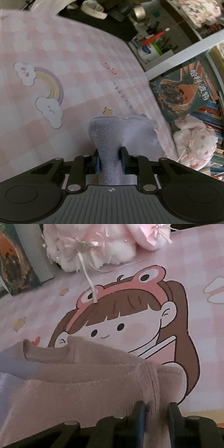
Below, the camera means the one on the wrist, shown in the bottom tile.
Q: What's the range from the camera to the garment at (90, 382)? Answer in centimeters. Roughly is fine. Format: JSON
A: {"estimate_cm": 19}
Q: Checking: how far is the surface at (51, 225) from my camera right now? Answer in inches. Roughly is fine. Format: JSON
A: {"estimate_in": 14}
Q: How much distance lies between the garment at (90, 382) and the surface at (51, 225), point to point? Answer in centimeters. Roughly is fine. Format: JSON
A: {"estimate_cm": 30}
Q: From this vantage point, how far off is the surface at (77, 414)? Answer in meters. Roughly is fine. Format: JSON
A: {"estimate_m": 0.18}
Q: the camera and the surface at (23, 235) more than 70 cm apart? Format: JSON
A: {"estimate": false}
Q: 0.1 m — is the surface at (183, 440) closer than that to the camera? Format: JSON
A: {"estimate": true}
